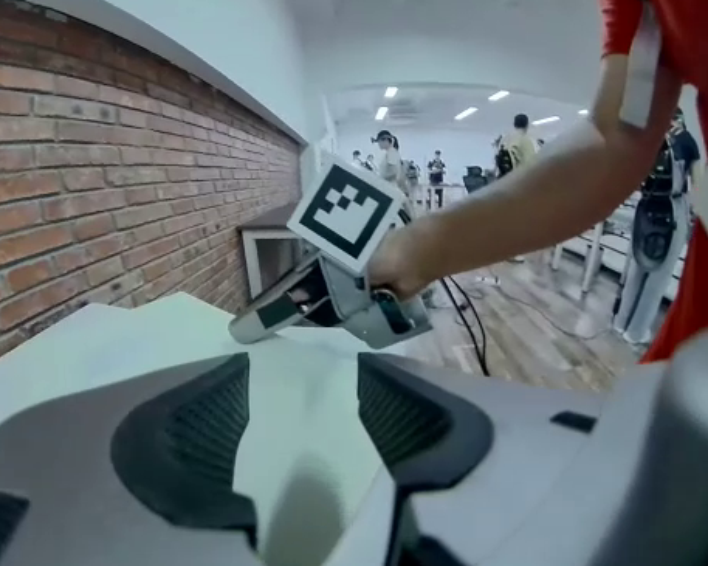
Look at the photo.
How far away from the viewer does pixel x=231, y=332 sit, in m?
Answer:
0.206 m
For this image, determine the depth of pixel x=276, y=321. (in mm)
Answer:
196 mm
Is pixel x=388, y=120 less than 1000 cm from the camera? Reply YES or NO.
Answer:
YES
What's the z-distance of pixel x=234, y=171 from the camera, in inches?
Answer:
40.7 in
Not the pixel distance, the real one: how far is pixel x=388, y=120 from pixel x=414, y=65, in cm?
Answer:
301.7 cm
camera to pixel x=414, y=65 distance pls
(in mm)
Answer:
2124 mm
